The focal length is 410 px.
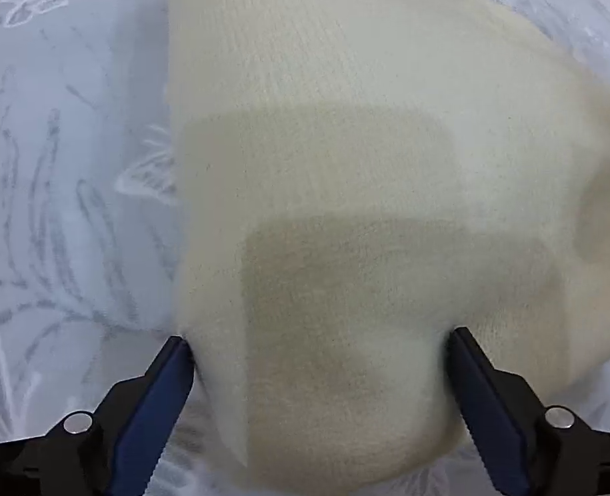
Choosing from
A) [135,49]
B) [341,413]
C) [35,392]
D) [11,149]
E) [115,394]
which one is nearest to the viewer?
[115,394]

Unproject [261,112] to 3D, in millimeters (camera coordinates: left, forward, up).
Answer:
(14, 123, 42)

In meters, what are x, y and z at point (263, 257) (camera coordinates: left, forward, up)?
(0.011, 0.113, -0.002)

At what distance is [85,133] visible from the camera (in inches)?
7.36

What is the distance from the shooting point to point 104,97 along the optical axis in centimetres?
19.8

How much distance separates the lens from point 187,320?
122 millimetres

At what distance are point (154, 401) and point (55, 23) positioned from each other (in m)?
0.260

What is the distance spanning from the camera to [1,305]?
0.146m

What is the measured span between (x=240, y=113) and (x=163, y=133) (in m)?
0.091

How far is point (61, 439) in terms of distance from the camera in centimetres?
6.8

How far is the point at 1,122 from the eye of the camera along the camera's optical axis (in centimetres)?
17.6

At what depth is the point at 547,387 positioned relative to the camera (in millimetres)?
135

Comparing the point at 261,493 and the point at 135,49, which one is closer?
the point at 261,493

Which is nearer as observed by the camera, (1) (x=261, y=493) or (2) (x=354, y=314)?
(2) (x=354, y=314)

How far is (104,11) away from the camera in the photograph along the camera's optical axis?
22.3cm

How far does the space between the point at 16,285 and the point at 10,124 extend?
95 millimetres

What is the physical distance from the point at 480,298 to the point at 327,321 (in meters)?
0.056
